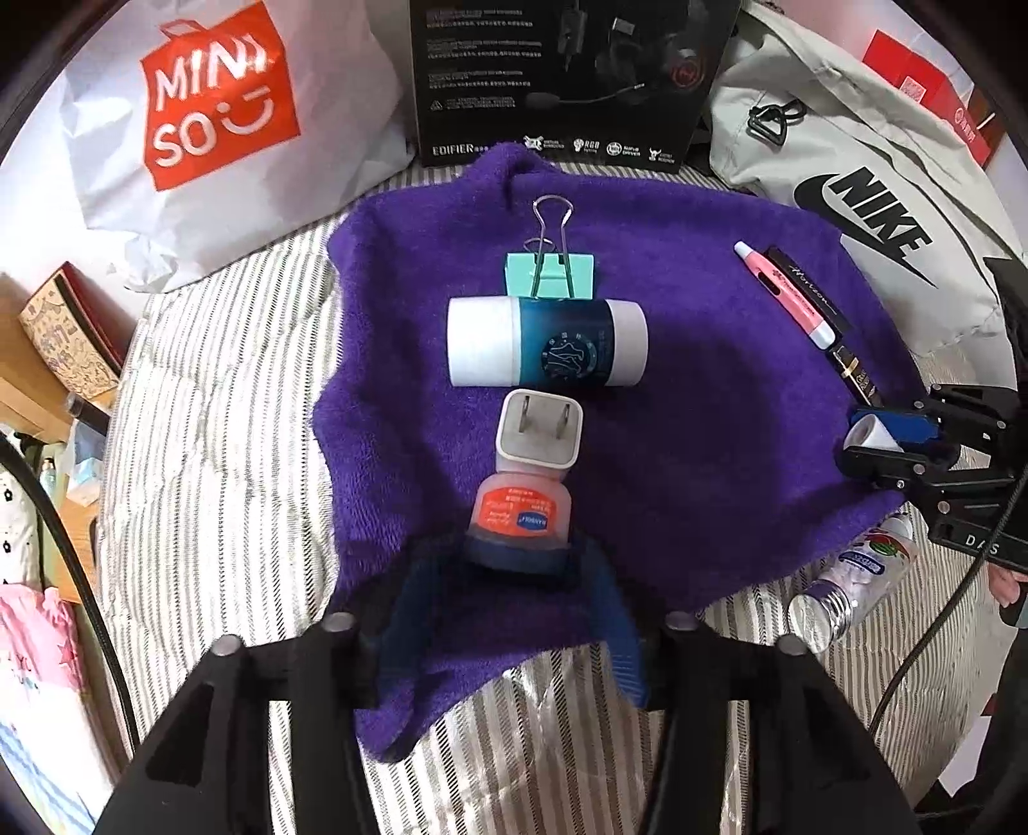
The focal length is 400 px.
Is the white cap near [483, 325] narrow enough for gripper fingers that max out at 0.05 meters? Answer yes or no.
Yes
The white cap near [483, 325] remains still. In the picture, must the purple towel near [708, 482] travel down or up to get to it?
Up
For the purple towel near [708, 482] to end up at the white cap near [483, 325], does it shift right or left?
Left
